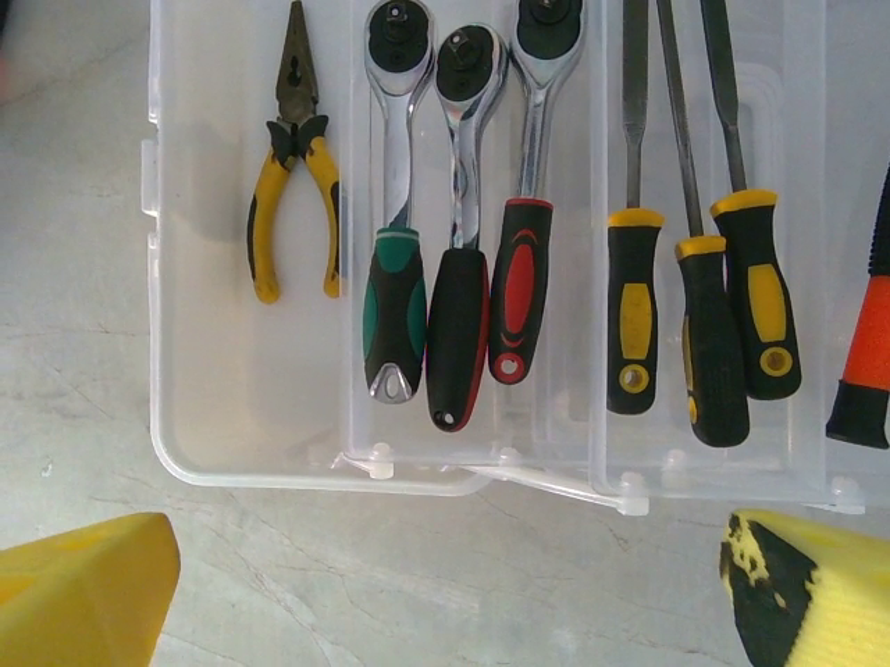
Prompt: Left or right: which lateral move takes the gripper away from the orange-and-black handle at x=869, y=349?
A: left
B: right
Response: A

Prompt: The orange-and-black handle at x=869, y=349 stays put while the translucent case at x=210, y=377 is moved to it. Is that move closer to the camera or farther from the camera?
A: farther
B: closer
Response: B

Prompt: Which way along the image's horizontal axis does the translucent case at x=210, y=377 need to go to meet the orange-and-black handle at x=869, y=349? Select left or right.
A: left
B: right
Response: B

